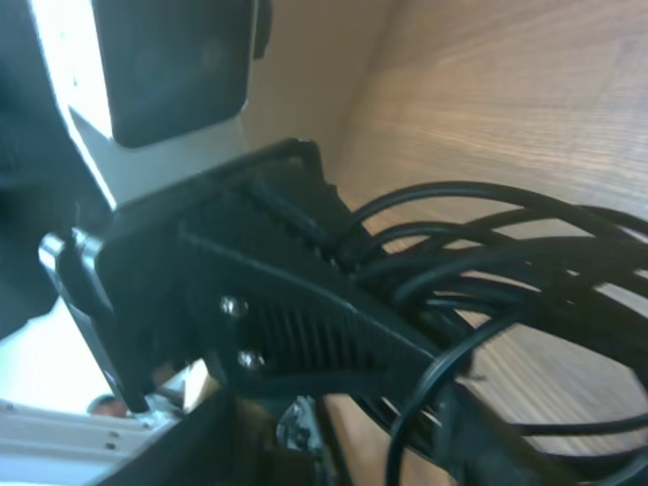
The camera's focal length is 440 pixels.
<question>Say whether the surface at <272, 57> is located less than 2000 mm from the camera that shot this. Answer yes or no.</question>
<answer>yes</answer>
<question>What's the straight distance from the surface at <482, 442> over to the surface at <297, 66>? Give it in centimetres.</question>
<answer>around 85.4 cm</answer>
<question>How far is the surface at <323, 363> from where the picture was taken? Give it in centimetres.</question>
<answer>around 11.6 cm</answer>
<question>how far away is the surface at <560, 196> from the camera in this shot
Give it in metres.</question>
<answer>around 0.308 m</answer>
